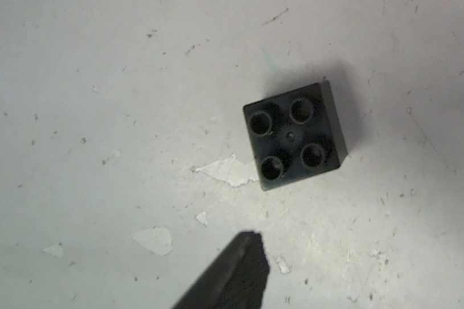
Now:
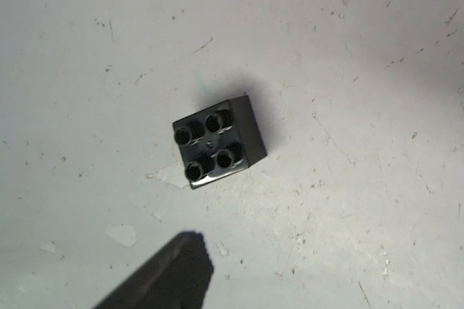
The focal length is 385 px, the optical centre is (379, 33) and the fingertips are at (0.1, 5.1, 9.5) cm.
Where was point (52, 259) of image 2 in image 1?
[58, 265]
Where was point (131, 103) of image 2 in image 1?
[177, 78]
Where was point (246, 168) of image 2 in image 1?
[332, 169]
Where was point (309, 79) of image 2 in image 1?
[406, 67]
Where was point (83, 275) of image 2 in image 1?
[99, 288]
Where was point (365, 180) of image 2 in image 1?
out of view
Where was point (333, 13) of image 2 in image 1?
out of view
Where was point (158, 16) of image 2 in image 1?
out of view
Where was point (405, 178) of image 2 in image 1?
out of view
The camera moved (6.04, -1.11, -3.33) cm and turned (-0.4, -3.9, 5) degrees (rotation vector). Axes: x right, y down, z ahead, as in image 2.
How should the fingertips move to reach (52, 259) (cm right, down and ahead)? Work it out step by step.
Match in image 1: (58, 265)
Lens distortion: small
Without the rotation = (58, 265) rotated by (0.4, 3.9, -5) degrees = (121, 274)
Disparity in x = 121 - 52 = 69 px
Pixels from centre = 121 - 379 = -258 px
Depth = (focal length · move right - pixels from centre · move ahead) / disparity = (385 · 6.04 - (-258) · (-3.33)) / 69 = (2325.4 - 859.14) / 69 = 1466.26 / 69 = 21.3 cm
Right of the camera ≈ -18.1 cm
Down from the camera ≈ 11.7 cm
Offset = (right, down, depth) - fingertips = (-18.1, 11.7, 21.3) - (0.1, 5.1, 9.5) = (-18.2, 6.6, 11.8) cm
Between the fingers? no
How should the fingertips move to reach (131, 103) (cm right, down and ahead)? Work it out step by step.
Match in image 1: (177, 78)
Lens distortion: small
Without the rotation = (177, 78) rotated by (0.4, 3.9, -5) degrees = (214, 90)
Disparity in x = 214 - 131 = 83 px
Pixels from centre = 214 - 379 = -165 px
Depth = (focal length · move right - pixels from centre · move ahead) / disparity = (385 · 6.04 - (-165) · (-3.33)) / 83 = (2325.4 - 549.45) / 83 = 1775.95 / 83 = 21.4 cm
Right of the camera ≈ -13.8 cm
Down from the camera ≈ 3.6 cm
Offset = (right, down, depth) - fingertips = (-13.8, 3.6, 21.4) - (0.1, 5.1, 9.5) = (-13.9, -1.5, 11.9) cm
Between the fingers? no
